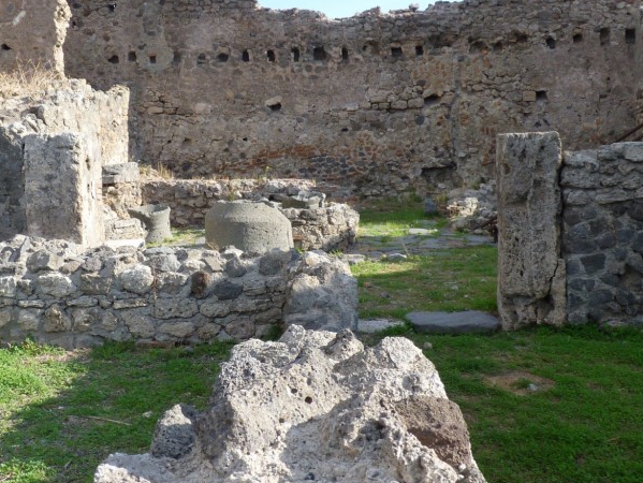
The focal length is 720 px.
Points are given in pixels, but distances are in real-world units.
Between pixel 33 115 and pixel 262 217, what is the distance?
356 cm

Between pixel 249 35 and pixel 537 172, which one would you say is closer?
pixel 537 172

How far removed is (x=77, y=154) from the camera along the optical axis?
733 cm

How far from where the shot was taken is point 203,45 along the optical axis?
18.2 m

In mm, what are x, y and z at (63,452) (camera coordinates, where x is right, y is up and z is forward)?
(-1473, -1207, 3986)

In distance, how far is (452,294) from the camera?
8.02 m

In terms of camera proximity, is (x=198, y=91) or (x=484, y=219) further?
(x=198, y=91)

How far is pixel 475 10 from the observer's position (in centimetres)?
1768

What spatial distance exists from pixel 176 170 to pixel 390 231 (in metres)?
7.16

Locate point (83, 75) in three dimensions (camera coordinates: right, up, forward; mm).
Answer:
(-6204, 4324, 18067)

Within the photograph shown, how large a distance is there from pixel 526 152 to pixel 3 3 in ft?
42.8

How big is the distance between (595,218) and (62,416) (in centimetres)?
476

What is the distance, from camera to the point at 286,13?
18069mm

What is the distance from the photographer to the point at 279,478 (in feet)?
7.91

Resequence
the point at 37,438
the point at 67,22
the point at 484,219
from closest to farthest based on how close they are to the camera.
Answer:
the point at 37,438 → the point at 484,219 → the point at 67,22

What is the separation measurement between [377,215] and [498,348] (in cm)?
1067

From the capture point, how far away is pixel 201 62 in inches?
720

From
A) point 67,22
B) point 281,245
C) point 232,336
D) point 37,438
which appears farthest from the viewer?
point 67,22

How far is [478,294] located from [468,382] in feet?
9.16

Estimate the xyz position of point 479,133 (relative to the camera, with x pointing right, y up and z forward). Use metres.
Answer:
(3.83, 2.65, 17.96)

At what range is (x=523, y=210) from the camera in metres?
6.58

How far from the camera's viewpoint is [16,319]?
592 cm

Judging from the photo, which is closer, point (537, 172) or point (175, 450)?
point (175, 450)
